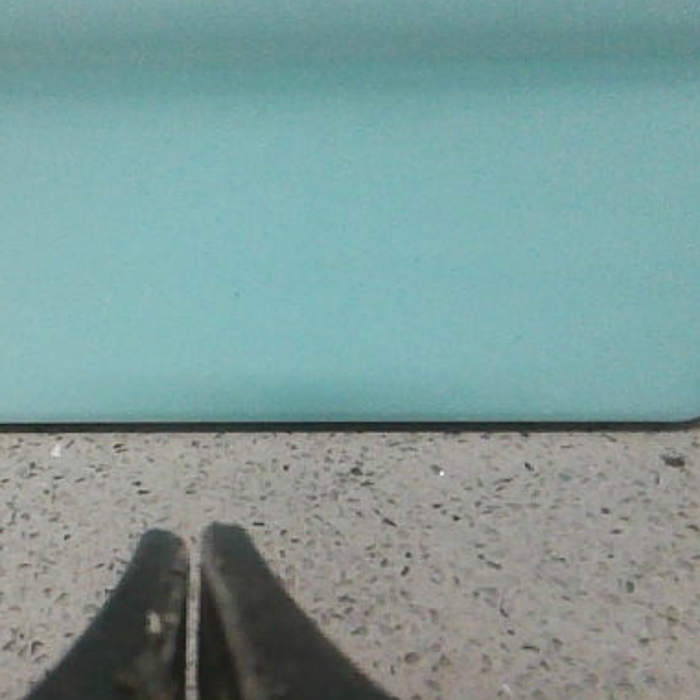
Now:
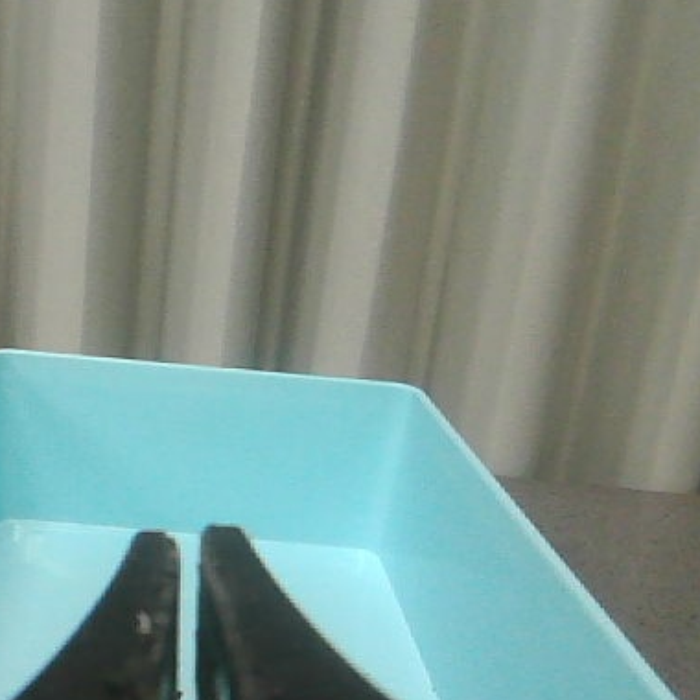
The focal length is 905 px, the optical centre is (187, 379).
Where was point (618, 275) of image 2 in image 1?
out of view
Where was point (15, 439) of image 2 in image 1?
out of view
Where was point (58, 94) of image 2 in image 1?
out of view
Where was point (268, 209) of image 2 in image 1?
out of view
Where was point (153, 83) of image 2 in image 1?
out of view
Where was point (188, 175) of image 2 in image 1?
out of view
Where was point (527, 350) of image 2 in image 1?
out of view
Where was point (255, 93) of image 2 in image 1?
out of view
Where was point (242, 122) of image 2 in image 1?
out of view
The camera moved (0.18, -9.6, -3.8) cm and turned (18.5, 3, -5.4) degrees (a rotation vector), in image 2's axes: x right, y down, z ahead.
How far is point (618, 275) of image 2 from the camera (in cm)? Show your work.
In image 1: out of view, so can't triangulate
Depth by eye ≈ 67.0 cm
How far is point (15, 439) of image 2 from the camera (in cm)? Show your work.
In image 1: out of view, so can't triangulate
Depth by eye ≈ 50.3 cm
